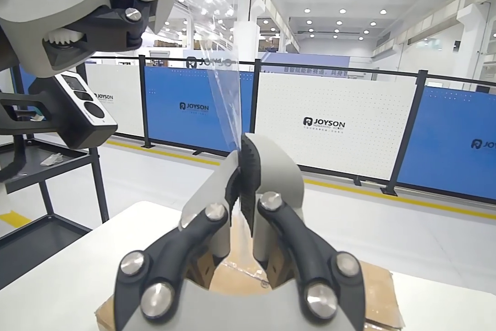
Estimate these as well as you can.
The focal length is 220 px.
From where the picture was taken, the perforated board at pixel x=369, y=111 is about 83.0 in away.
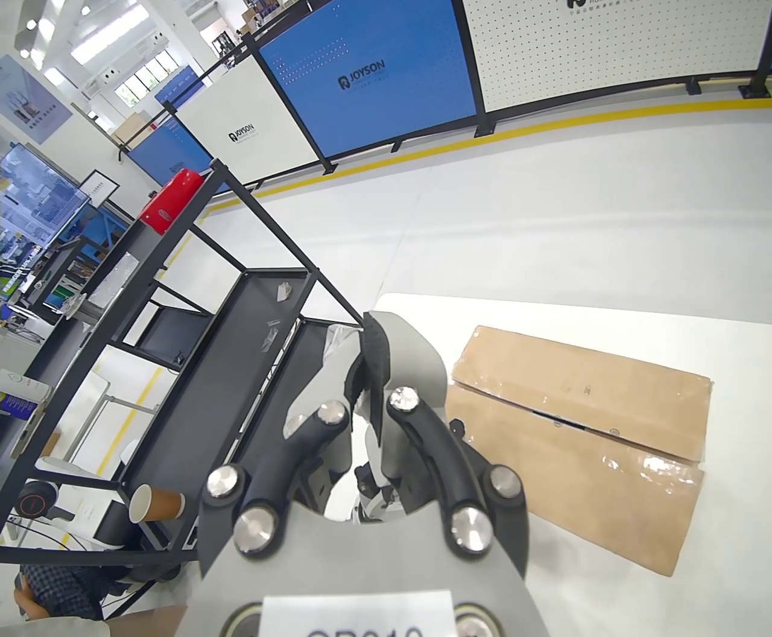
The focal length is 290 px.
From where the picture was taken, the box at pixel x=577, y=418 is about 14.6 in away.
